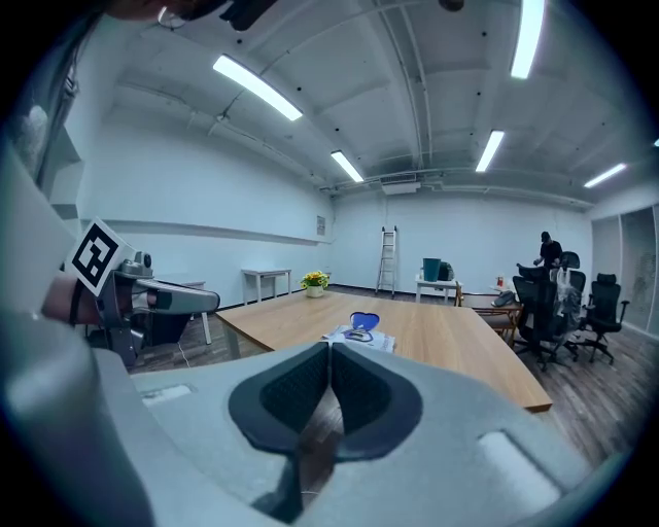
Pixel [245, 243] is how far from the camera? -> 2.628 m
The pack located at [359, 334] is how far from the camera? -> 0.479 m
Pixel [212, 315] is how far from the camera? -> 2.159 m
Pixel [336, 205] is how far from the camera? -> 4.987 m
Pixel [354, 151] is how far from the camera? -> 3.034 m
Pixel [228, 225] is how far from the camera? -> 2.265 m
